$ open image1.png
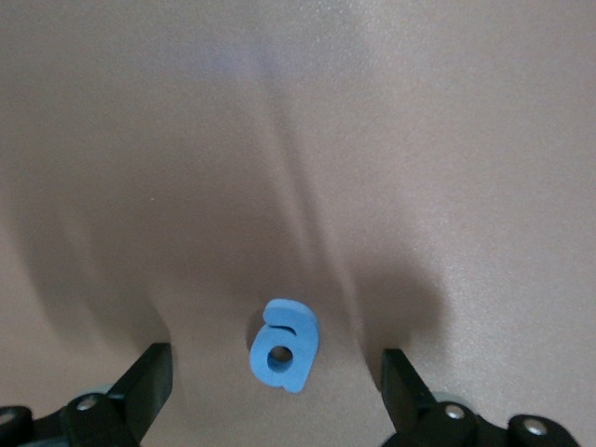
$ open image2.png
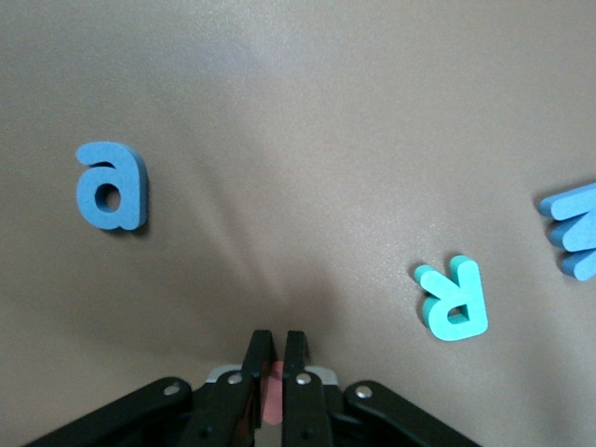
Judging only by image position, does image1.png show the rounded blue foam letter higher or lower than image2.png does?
lower
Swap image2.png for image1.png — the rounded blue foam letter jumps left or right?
right
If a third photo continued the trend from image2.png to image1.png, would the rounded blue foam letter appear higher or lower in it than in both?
lower
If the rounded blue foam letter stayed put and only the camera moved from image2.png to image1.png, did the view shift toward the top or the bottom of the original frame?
the top
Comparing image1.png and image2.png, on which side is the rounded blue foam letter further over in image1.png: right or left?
right
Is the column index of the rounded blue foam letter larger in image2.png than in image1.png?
no
